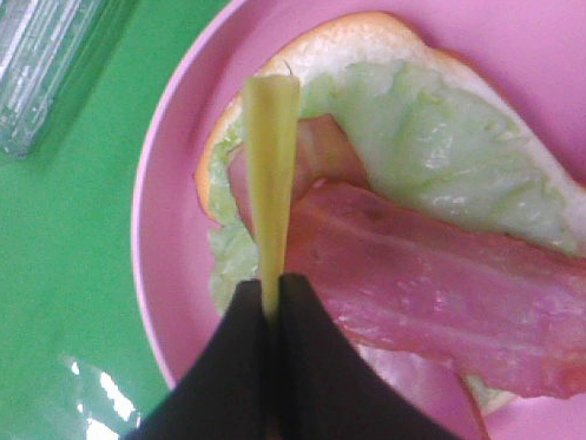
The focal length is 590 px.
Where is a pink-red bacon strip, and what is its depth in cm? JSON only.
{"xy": [540, 321], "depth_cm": 17.0}
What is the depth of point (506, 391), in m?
0.176
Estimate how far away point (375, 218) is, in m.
0.182
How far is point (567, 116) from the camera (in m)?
0.188
